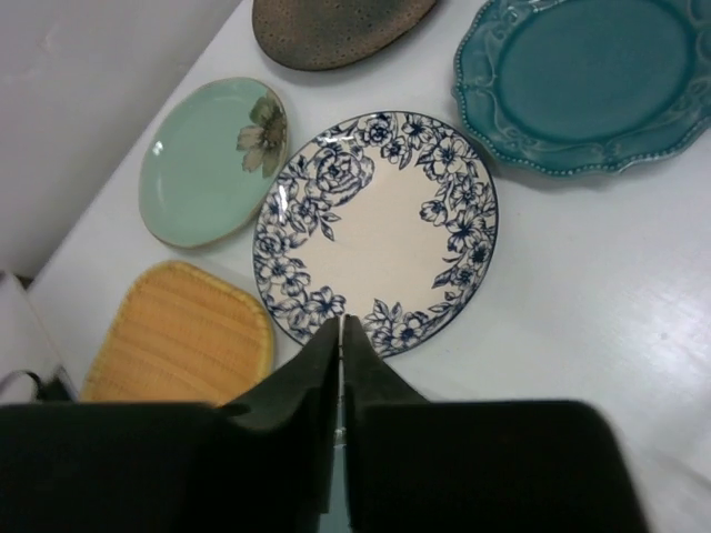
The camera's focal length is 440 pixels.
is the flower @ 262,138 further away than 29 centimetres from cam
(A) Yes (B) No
(A) Yes
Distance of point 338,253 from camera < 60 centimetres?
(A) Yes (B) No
(A) Yes
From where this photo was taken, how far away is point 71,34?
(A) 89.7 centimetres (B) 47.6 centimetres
(B) 47.6 centimetres
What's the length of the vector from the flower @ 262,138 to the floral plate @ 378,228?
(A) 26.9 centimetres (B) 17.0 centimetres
(B) 17.0 centimetres
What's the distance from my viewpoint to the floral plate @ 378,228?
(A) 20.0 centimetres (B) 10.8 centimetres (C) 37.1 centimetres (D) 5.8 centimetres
(C) 37.1 centimetres
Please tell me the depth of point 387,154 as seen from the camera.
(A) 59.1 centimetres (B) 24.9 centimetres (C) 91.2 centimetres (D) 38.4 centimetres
(D) 38.4 centimetres
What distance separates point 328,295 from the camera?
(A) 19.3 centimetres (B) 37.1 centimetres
(B) 37.1 centimetres
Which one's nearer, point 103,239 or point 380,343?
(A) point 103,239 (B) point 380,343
(B) point 380,343
